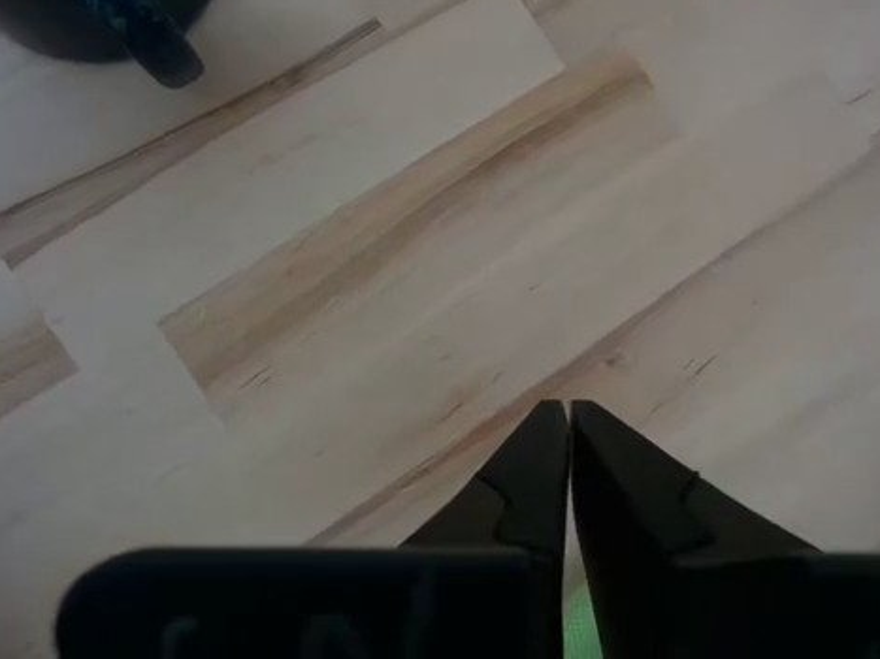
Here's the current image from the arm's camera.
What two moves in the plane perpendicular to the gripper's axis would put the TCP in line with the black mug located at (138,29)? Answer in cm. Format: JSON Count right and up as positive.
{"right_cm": -11.0, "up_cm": 7.5}
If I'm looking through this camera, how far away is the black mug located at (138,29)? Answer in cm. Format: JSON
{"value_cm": 16.1}
